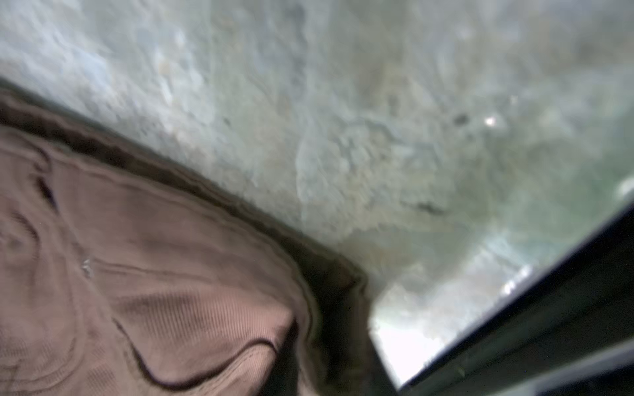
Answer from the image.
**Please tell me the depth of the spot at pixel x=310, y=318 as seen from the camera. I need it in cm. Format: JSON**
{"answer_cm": 7.6}

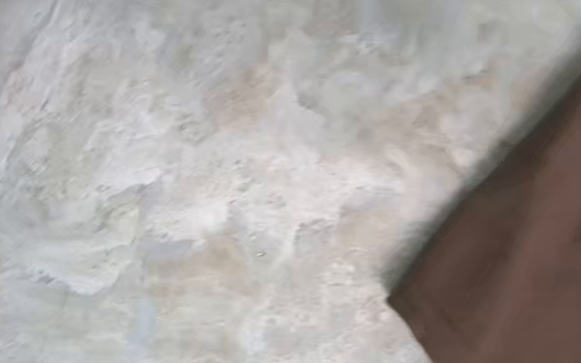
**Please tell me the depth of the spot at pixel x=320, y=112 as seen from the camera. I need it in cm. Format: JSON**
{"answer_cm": 24.4}

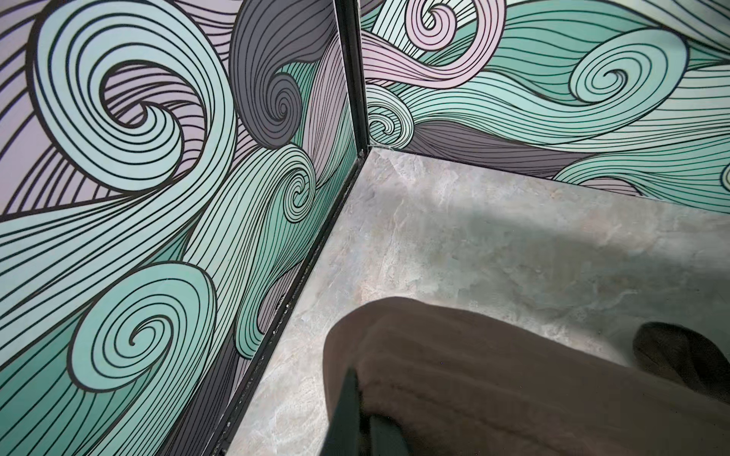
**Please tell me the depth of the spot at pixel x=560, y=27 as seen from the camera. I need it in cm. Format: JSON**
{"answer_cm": 38.7}

